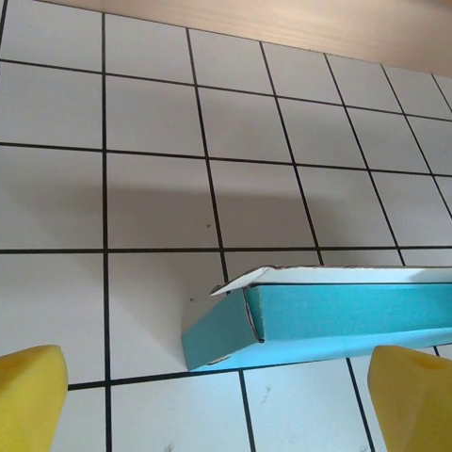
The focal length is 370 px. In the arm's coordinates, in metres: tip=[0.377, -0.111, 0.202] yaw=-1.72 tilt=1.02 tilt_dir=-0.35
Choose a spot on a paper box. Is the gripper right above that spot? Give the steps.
Paper box: pixel (291, 314)
Spot straight below the gripper: (127, 412)
Offset right in the image ≈ 0.057 m
Offset up in the image ≈ 0.035 m
Image right, in the arm's axes = (cos(yaw), sin(yaw)) = (cos(-1.72), sin(-1.72)) = (-0.149, -0.989)
Image up, in the arm's axes = (-sin(yaw), cos(yaw)) = (0.989, -0.149)
Move = offset right · image right + offset up · image up = 0.057 · (-0.149, -0.989) + 0.035 · (0.989, -0.149) = (0.026, -0.062) m
Goal = tip + move = (0.377, -0.111) + (0.026, -0.062) = (0.403, -0.173) m
Length of the move = √(0.026² + (-0.062)²) = 0.067 m
Lined up (within 0.02 m)? 0.067 ≥ 0.02, so no
